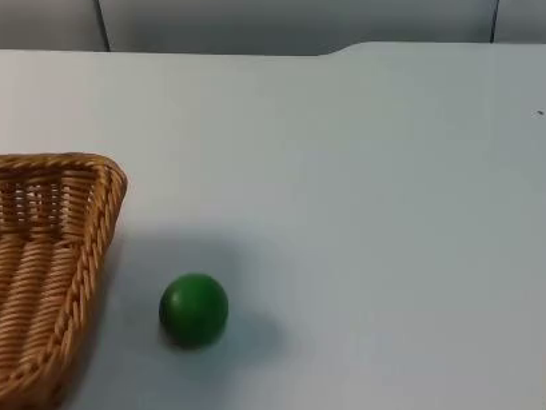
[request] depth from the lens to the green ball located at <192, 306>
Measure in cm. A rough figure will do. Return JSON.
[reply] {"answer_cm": 50}
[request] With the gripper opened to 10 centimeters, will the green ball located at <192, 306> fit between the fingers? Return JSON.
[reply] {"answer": true}
